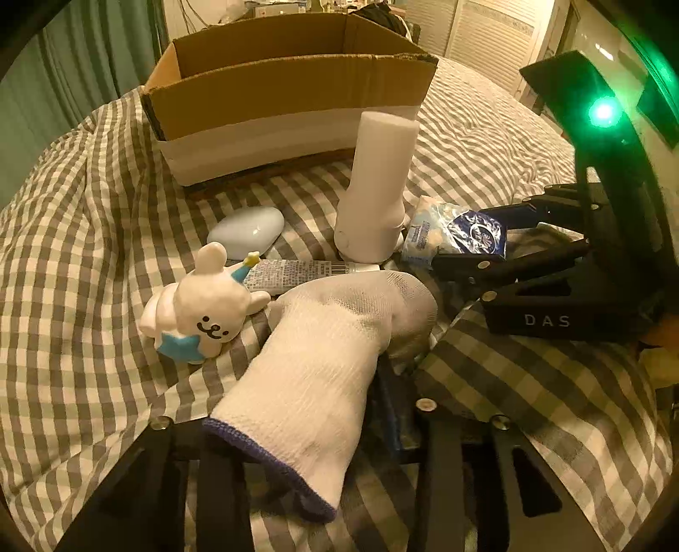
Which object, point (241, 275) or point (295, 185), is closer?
point (241, 275)

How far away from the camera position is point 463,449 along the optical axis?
2.48 inches

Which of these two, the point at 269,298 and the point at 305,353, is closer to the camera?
the point at 305,353

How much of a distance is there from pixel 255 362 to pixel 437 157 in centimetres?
24.8

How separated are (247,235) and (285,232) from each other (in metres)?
0.030

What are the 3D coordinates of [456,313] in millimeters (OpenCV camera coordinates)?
(84, 15, 158)

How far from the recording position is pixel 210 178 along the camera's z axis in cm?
17.6

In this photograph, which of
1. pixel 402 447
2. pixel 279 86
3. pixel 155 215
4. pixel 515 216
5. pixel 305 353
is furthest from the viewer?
pixel 155 215

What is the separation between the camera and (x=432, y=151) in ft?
0.741

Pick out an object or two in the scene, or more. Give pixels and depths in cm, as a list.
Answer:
- cardboard box (293, 94): 13.3 cm
- grey tube (297, 272): 16.1 cm
- white sock (310, 382): 7.7 cm
- tall white bottle (378, 187): 12.5 cm
- pale blue case (248, 232): 16.1 cm

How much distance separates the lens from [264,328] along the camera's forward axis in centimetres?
14.6

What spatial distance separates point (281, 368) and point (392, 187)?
102 millimetres

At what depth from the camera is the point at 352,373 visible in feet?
0.281

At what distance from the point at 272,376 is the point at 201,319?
0.210ft

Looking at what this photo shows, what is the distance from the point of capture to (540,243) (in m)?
0.140

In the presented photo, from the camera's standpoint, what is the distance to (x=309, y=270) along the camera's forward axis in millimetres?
161

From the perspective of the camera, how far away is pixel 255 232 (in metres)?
0.162

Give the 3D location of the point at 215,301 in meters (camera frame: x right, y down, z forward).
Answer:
(-0.056, 0.005, 0.120)
